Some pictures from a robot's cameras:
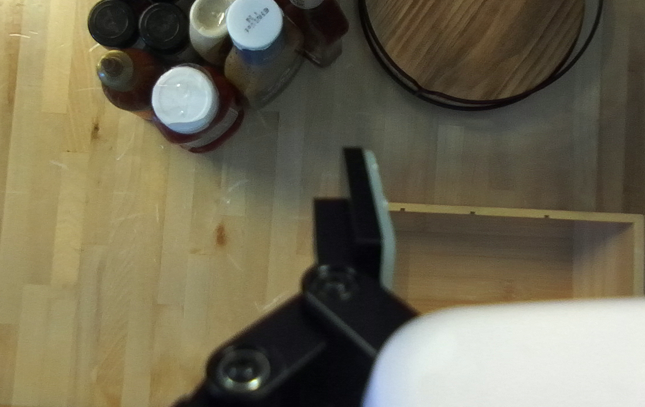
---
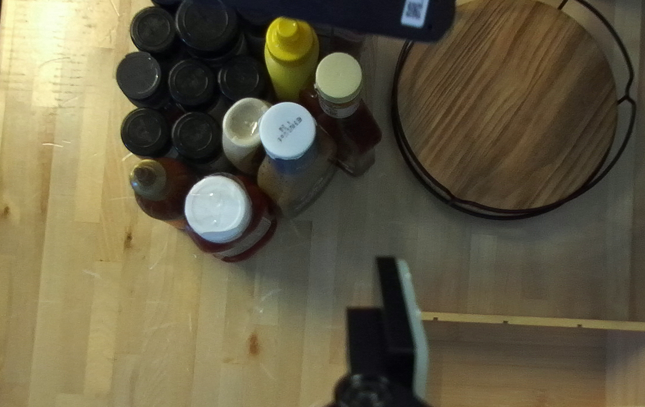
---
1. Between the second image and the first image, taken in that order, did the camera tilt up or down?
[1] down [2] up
[1]
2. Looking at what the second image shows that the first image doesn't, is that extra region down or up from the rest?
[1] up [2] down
[1]
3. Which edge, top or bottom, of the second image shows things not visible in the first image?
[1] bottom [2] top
[2]
